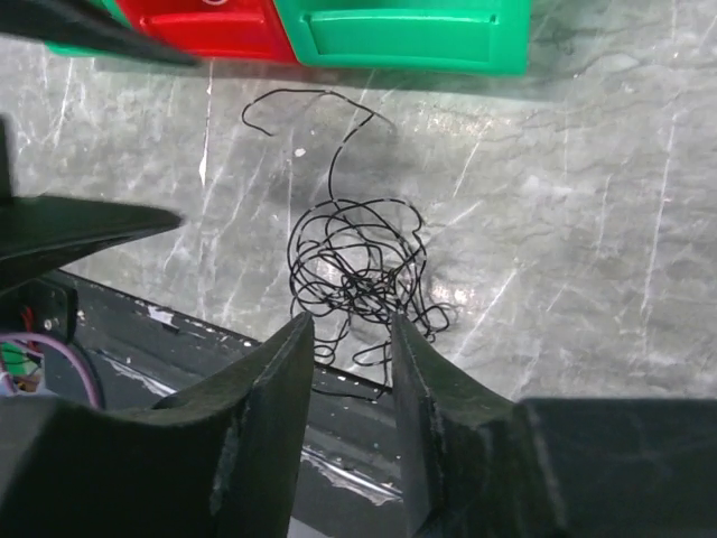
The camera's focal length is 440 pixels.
Say how far the tool tip is from the red plastic bin @ [210, 28]. Answer in cm. Roughly is fine. Tell me briefly.
21 cm.

Gripper needs to go left or right to reach the green plastic bin @ [464, 36]? Tell me briefly.
Easy: right.

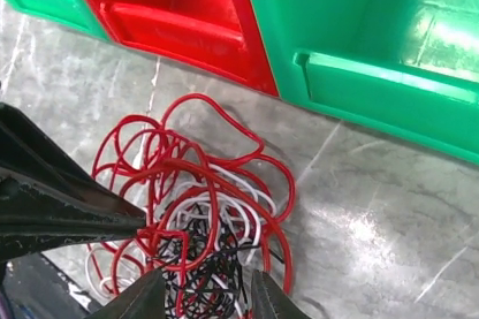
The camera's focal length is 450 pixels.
Say how far the tool tip is from the green plastic bin @ [447, 48]. Answer in cm. Roughly is fine. Tell me briefly.
13 cm.

Gripper needs to go left or right to reach the red plastic bin @ [175, 22]? Tell me briefly.
Easy: left.

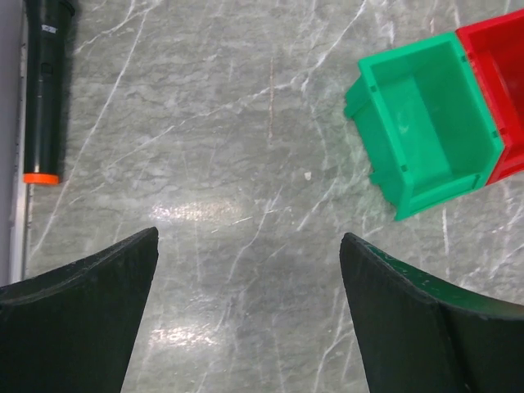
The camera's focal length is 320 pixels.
Say how far the tool tip is from the bright red plastic bin @ [494, 41]. Answer in cm. Roughly is fine. Tell me briefly.
45 cm.

Gripper needs to go left or right to reach the green plastic bin @ [417, 106]? Tell me briefly.
Easy: right.

